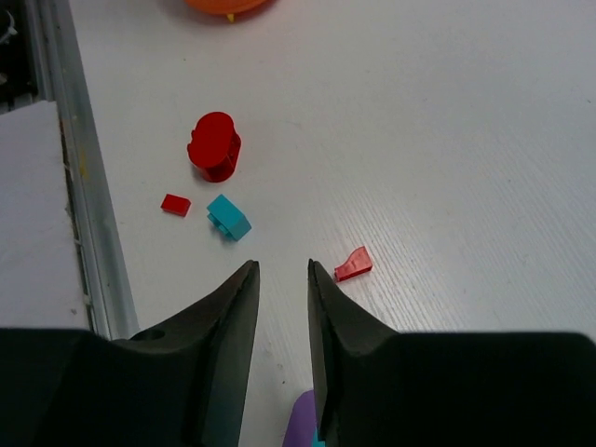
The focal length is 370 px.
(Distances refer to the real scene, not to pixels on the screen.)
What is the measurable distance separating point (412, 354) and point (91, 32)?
0.580 m

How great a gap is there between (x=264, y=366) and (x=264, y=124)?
24.2 centimetres

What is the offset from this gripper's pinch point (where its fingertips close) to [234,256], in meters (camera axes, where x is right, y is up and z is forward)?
(-0.053, -0.009, 0.189)

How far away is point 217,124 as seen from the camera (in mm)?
356

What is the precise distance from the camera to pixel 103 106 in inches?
16.49

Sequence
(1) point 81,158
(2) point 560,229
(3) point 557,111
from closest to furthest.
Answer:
(2) point 560,229 < (3) point 557,111 < (1) point 81,158

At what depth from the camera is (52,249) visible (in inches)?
13.93

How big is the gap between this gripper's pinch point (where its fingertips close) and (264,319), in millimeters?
179

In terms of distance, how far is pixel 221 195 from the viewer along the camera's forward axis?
328mm

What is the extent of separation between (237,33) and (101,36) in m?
0.180

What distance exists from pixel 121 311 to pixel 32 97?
299 mm

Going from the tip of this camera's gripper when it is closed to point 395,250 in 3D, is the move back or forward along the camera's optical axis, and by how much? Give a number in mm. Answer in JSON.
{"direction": "forward", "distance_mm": 177}

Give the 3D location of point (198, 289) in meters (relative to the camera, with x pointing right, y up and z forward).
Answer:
(-0.090, -0.055, 0.331)

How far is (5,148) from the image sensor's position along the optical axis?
0.405 m

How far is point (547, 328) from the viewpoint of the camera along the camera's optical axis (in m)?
0.292

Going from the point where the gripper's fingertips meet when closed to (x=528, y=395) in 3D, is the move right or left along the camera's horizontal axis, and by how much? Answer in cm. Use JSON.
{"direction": "right", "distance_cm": 2.6}

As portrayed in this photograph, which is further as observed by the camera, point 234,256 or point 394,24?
point 394,24

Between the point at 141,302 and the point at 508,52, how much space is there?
0.458 metres

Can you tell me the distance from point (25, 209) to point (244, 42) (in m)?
0.304

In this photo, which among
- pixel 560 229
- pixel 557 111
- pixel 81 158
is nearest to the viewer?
pixel 560 229

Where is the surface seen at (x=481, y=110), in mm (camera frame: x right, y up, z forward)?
(188, 122, 370)

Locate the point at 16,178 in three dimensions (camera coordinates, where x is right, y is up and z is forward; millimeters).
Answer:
(-304, 55, 388)

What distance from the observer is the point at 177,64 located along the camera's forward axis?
43.1 centimetres

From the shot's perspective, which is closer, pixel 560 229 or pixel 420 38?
pixel 560 229

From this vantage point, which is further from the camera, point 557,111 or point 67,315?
point 557,111

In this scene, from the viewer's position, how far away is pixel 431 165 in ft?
1.159

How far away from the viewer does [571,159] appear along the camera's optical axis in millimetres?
342
